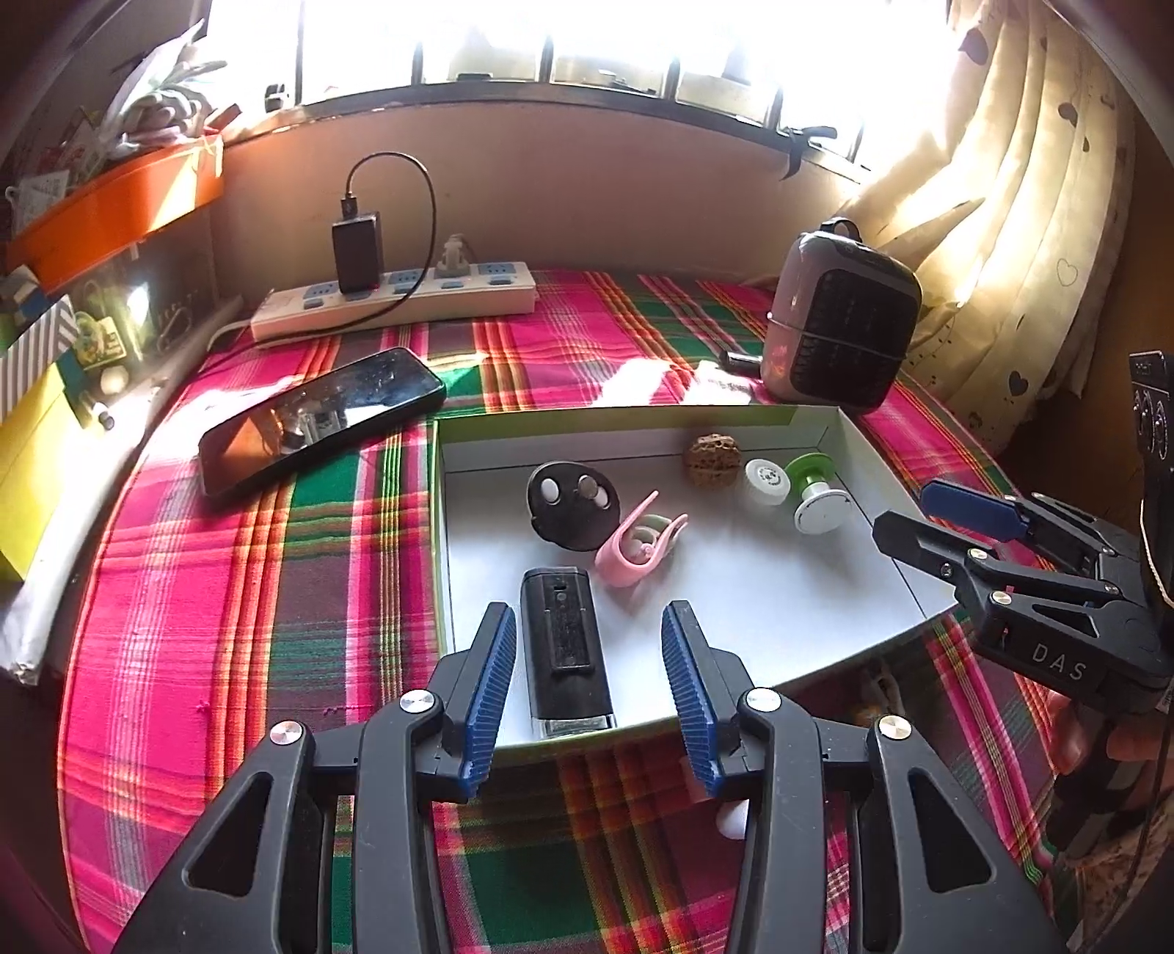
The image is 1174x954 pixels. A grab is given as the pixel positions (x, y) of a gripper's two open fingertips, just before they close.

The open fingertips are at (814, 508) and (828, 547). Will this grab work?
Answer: Yes

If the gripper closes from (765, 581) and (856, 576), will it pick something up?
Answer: No

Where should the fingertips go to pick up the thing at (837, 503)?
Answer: [[798, 495], [825, 561]]

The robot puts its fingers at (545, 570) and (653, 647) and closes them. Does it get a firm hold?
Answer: No

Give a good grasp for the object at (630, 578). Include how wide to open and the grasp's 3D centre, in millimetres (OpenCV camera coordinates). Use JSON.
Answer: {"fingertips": [[603, 528], [682, 583]], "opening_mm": 44, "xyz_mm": [24, 25, 199]}

